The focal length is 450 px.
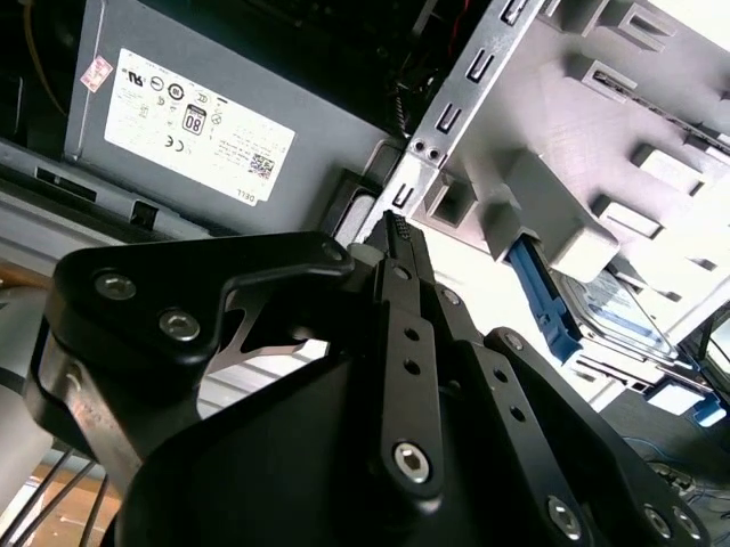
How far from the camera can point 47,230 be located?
0.411 metres

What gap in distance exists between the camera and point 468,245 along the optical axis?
400mm

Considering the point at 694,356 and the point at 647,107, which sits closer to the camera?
the point at 647,107

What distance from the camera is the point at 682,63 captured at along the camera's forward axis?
30.9 centimetres

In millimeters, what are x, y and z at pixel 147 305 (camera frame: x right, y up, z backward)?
(-36, -6, -75)

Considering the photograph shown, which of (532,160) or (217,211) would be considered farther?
(532,160)

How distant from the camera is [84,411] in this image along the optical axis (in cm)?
7.3

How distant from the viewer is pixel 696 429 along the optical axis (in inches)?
65.73

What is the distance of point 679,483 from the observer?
1803mm

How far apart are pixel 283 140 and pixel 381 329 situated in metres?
0.134

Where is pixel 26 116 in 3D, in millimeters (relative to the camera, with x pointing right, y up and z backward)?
(-154, 71, -204)

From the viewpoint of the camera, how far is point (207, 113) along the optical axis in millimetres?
195

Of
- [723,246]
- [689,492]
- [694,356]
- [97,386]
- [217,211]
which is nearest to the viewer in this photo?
[97,386]

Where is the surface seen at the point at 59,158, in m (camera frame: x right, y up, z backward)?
(-0.141, 0.052, -0.207)

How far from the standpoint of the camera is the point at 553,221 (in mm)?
259

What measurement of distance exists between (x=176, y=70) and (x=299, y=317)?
136 millimetres

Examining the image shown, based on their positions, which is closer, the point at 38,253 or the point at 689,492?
the point at 38,253

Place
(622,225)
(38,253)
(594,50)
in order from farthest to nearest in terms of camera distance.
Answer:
(38,253), (622,225), (594,50)

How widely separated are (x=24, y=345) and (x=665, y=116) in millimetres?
550

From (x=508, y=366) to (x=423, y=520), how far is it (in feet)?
0.154

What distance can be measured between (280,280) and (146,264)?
0.027 metres

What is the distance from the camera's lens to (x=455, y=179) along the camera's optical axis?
351 mm

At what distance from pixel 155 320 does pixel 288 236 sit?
0.147 feet
